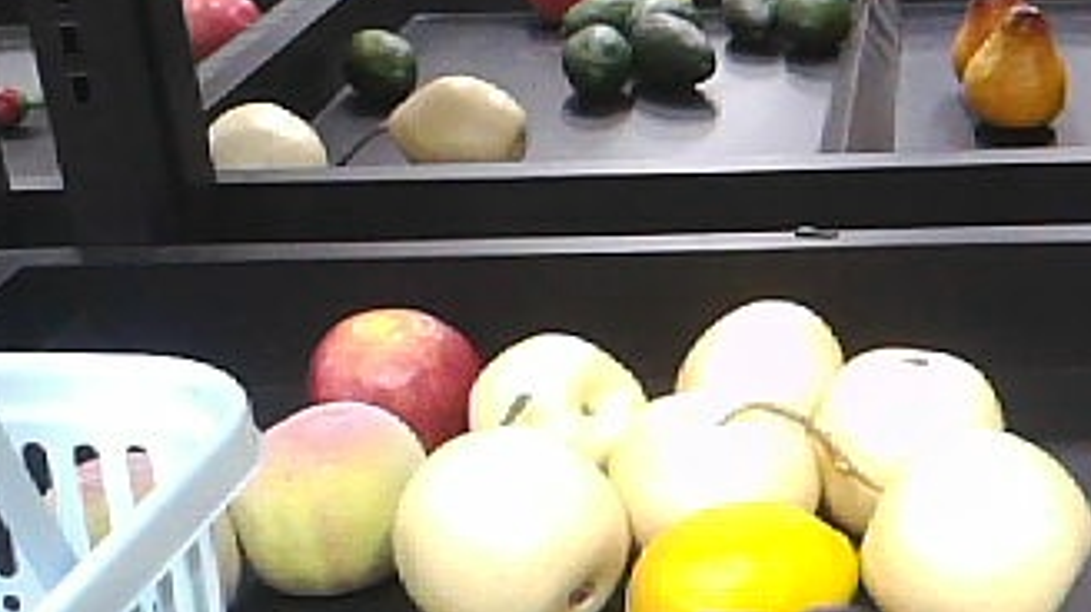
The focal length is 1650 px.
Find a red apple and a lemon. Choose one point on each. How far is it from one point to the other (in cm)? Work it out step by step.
Red apple: pixel (404, 360), depth ≈ 72.7 cm
Lemon: pixel (766, 560), depth ≈ 57.6 cm
Difference across the image ≈ 17.3 cm
Depth difference = 72.7 - 57.6 = 15.1 cm
Total distance = √(difference across the image² + depth difference²) = √(17.3² + 15.1²) = 23.0 cm
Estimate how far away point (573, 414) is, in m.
0.682
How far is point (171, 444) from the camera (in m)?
0.490
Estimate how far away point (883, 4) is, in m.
1.465
